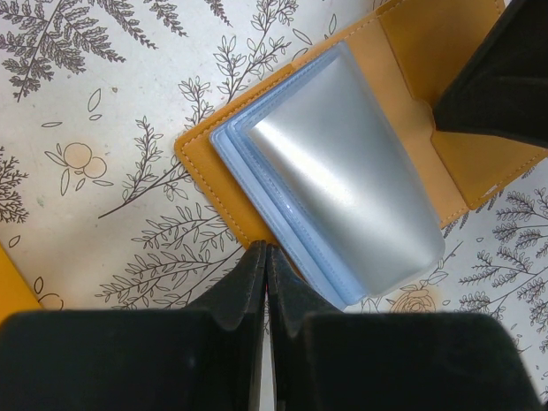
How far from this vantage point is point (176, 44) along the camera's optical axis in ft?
0.44

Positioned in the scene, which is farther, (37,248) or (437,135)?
(437,135)

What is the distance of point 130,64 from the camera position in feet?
0.43

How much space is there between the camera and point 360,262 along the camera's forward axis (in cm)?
14.5

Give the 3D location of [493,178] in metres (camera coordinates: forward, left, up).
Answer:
(0.169, -0.108, 0.013)

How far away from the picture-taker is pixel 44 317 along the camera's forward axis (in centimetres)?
3.3

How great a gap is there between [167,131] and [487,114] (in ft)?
0.41

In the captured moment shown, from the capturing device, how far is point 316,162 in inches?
5.28

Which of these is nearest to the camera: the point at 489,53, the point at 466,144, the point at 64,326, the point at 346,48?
the point at 64,326

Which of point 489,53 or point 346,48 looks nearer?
point 489,53

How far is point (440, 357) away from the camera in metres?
0.03

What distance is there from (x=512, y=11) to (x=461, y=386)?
0.390ft

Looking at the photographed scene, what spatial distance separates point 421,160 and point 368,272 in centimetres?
5.9

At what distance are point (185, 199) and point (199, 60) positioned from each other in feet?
0.18

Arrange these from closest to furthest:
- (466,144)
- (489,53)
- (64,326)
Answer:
(64,326) < (489,53) < (466,144)

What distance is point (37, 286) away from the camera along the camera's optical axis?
0.13 metres

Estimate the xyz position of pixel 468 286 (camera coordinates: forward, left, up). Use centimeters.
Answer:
(18.5, -10.4, -4.4)

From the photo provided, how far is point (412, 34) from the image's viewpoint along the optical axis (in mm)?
152

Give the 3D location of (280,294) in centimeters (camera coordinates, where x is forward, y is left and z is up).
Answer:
(8.8, -0.2, -2.3)

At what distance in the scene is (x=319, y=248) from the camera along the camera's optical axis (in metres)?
0.14

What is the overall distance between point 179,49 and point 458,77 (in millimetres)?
110

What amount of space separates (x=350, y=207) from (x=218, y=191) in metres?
0.05

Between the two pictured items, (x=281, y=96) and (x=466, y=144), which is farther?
(x=466, y=144)
